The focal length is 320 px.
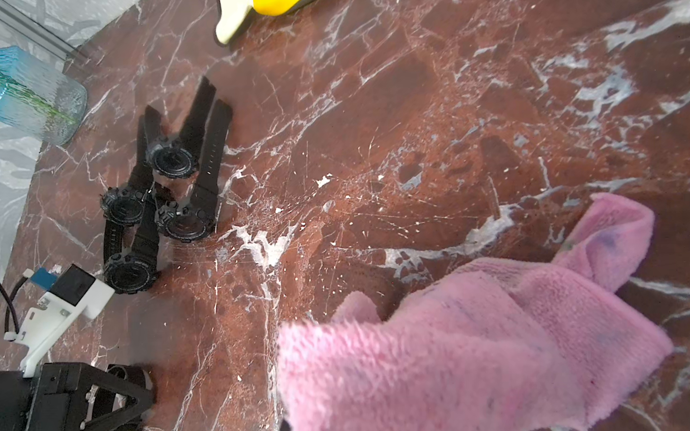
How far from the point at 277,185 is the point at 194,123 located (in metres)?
0.13

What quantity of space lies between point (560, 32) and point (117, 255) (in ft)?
1.35

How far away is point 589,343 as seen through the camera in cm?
16.7

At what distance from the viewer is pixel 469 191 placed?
0.23 metres

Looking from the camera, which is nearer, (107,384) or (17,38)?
(107,384)

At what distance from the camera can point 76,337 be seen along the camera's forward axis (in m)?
0.38

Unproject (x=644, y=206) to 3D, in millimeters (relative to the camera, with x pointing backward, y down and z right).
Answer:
(-187, -3, 152)

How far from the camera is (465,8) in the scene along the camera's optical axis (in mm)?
274

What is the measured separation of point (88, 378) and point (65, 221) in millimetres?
364

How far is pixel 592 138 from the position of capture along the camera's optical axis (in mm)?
213

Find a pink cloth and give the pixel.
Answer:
[448, 353]

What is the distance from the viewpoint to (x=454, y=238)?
0.23 m

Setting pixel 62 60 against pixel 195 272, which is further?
pixel 62 60

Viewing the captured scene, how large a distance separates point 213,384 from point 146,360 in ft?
0.34

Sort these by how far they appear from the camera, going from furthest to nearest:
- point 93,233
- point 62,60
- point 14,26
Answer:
point 62,60 → point 14,26 → point 93,233

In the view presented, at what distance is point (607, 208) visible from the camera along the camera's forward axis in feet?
0.62

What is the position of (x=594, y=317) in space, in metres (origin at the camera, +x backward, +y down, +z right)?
(-0.168, 0.047, 0.118)

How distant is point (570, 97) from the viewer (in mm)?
224
